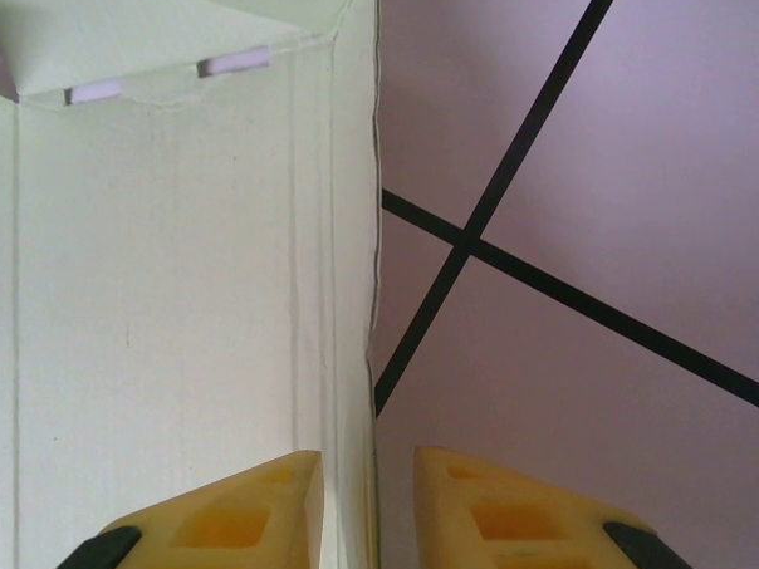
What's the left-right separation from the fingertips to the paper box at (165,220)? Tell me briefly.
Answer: Close to 5.2 centimeters to the left.
